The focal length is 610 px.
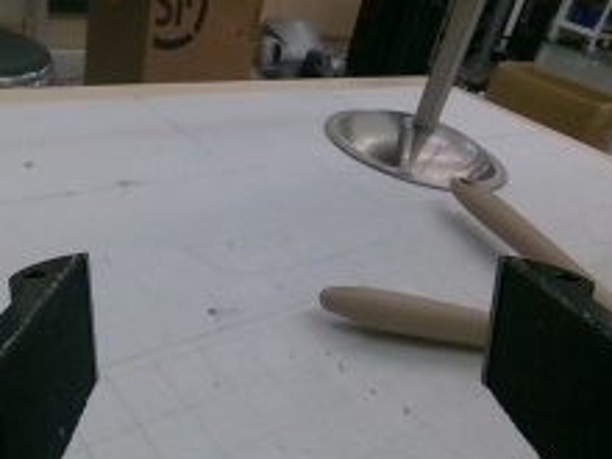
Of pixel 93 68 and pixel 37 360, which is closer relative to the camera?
pixel 37 360

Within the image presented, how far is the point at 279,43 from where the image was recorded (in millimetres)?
2512

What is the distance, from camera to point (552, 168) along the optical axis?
553mm

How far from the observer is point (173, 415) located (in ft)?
0.674

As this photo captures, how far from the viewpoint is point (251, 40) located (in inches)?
81.73

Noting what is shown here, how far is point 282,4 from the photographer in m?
3.060

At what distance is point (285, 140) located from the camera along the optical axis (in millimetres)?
458

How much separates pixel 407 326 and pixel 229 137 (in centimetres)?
22.3

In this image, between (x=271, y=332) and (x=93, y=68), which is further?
(x=93, y=68)

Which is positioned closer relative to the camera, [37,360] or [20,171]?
[37,360]

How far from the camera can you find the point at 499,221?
1.233 feet

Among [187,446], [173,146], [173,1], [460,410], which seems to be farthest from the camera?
[173,1]

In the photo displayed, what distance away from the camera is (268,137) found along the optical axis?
453 mm

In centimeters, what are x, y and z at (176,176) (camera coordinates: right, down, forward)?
(-7.9, -3.2, 36.4)

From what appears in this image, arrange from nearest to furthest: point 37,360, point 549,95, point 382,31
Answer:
point 37,360
point 549,95
point 382,31

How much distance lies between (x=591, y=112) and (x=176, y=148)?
1976mm

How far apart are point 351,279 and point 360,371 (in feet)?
0.229

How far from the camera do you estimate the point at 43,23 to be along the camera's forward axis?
5.995 ft

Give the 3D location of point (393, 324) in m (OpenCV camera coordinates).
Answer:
(0.037, 0.041, 0.265)

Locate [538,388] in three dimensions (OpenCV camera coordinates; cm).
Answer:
(3.4, 2.3, 9.2)

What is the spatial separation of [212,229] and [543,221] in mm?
247

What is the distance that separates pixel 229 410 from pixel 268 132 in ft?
0.937

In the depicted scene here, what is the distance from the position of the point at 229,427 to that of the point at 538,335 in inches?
5.61
